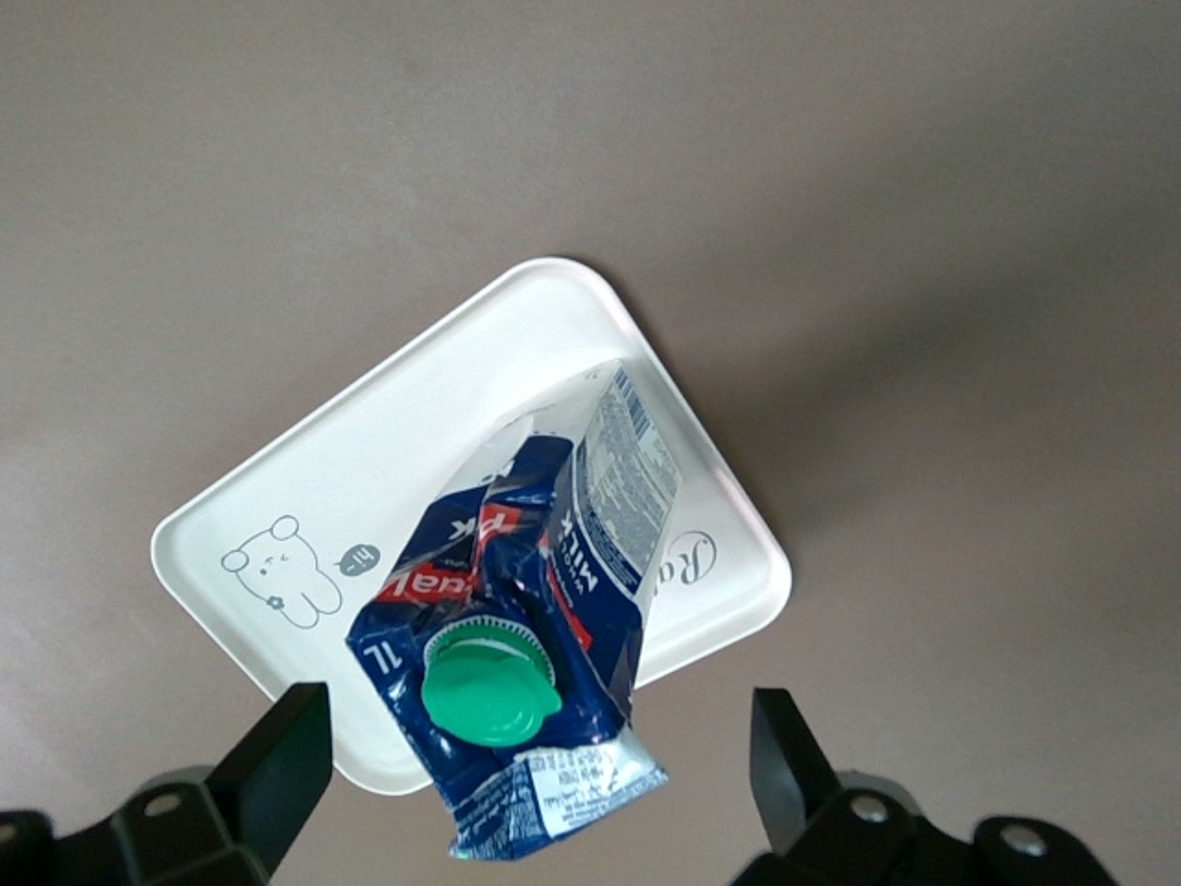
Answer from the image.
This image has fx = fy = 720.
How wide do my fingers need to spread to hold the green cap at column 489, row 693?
Approximately 1.2 inches.

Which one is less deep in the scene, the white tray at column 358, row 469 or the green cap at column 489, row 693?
It's the green cap.

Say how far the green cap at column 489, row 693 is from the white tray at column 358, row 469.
I'd say 9.2 inches.

